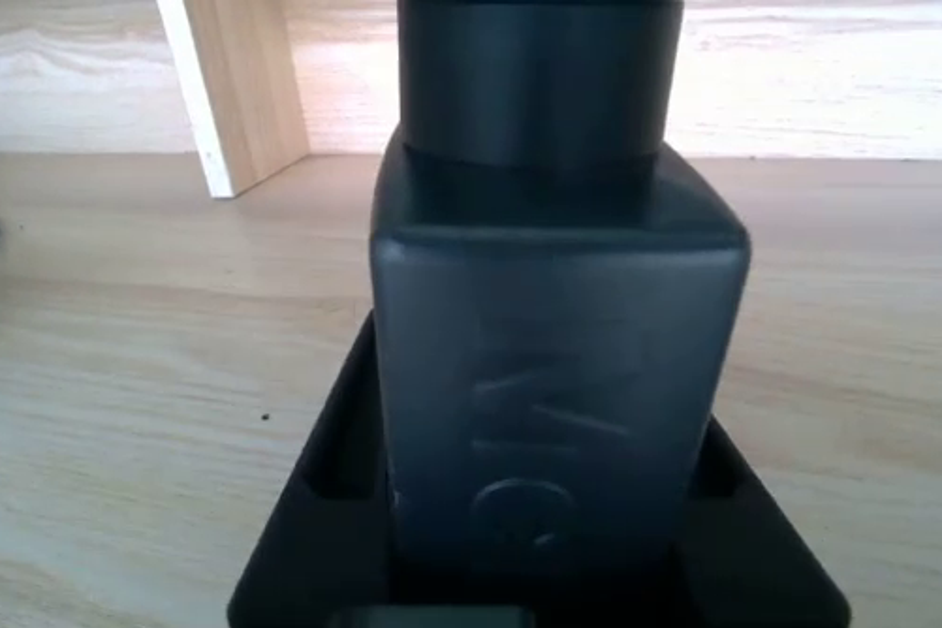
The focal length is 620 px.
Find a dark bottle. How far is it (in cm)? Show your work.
Pixel: (559, 254)
Opposite edges: (375, 297), (739, 297)
Size in pixels = 739 − 375 = 364 px
Actual size ≈ 3.4 cm
Distance = focal length × actual size ÷ size in pixels = 620 × 3.4 ÷ 364 = 5.8 cm
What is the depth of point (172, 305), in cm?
27.1
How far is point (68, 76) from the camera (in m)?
0.511
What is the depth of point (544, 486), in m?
0.068
